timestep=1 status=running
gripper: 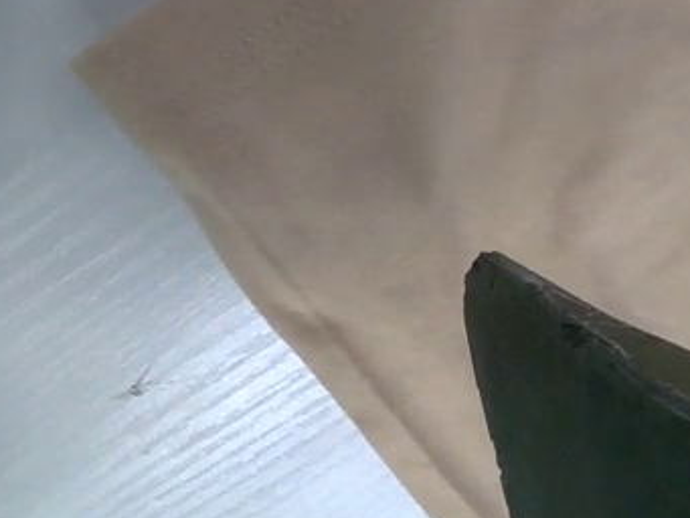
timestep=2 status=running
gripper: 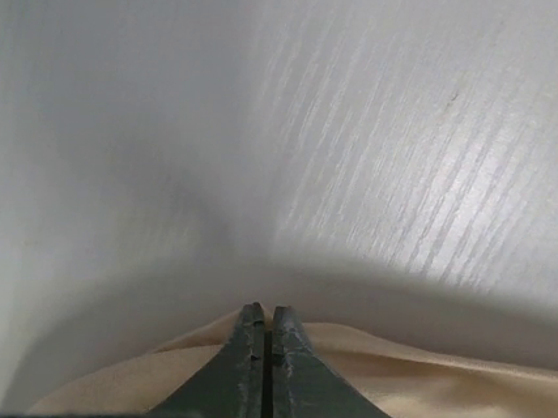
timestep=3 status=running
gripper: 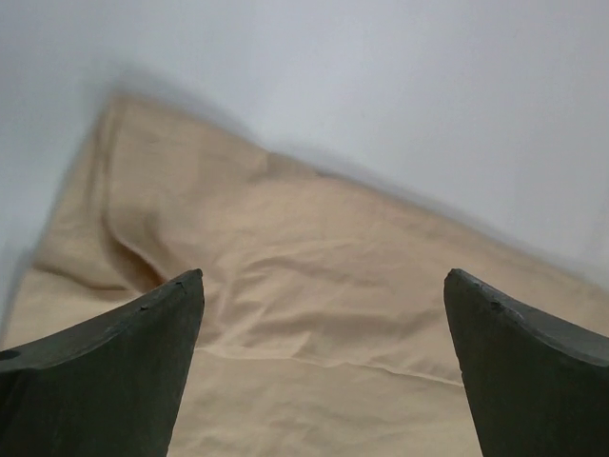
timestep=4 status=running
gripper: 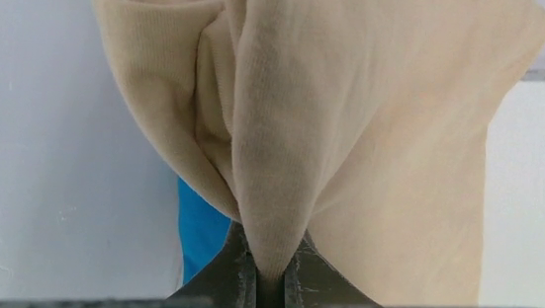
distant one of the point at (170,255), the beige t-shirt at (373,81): The point at (170,255)
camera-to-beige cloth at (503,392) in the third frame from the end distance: 7 in
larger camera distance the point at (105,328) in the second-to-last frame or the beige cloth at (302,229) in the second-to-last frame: The beige cloth at (302,229) in the second-to-last frame
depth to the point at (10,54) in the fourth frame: 13 in
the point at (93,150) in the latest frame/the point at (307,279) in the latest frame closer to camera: The point at (307,279) in the latest frame
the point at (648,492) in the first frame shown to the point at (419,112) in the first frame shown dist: 4 in
